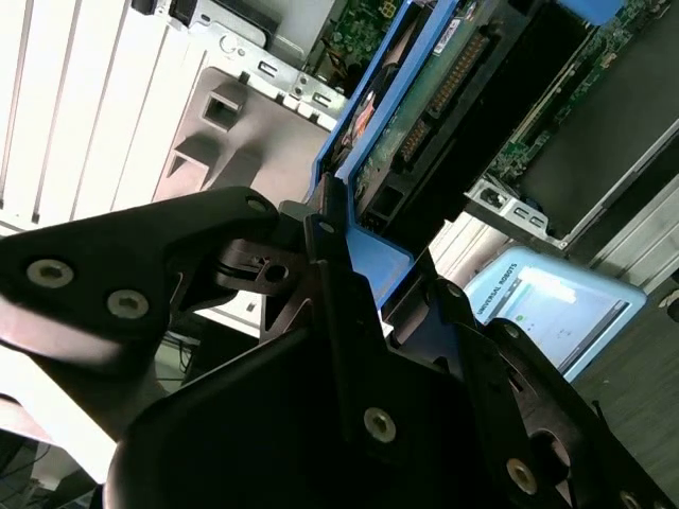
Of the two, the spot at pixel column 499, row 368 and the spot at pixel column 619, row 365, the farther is the spot at pixel column 619, row 365.
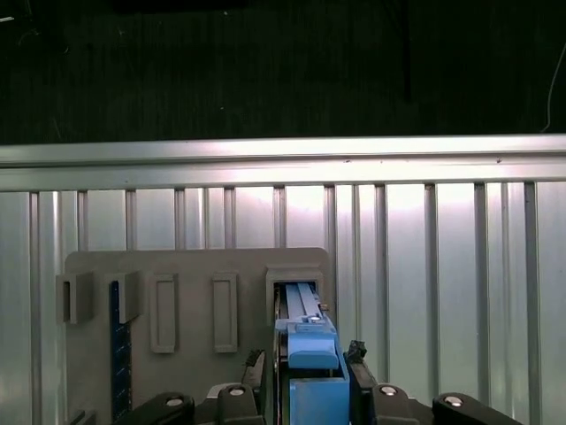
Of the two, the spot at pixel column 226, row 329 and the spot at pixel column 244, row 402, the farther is the spot at pixel column 226, row 329.
